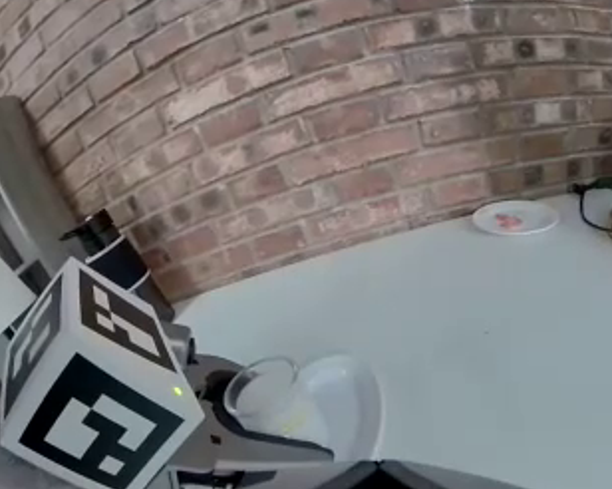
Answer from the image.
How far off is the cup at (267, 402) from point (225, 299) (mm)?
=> 440 mm
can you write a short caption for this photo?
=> a robot gripper works over a white table beside a brick wall.
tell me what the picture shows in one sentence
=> it shows a gripper with a black-and-white marker cube next to a clear round container and a white dish on a white table, with a small plate of pinkish bits further back by a brick wall.
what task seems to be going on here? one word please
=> pouring
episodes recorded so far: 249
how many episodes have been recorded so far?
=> 249 episodes have been recorded so far.
